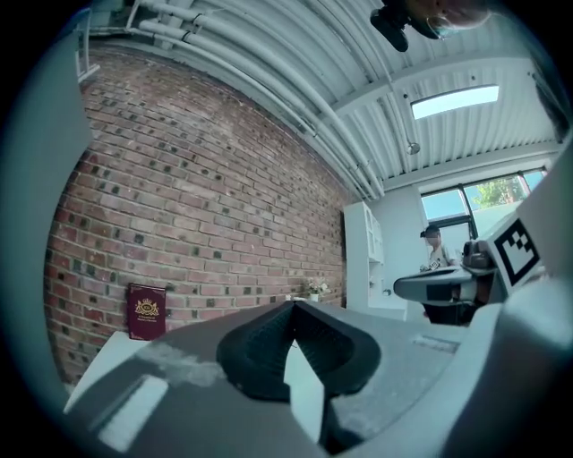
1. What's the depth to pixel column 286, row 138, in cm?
about 115.8 cm
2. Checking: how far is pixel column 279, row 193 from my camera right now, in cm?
about 96.3 cm
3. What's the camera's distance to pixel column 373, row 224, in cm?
about 164.3 cm
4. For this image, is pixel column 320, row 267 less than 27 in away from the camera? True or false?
false
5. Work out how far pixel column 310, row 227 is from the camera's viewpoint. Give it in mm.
about 1137 mm
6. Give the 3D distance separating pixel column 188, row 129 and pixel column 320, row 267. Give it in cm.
about 138.1 cm
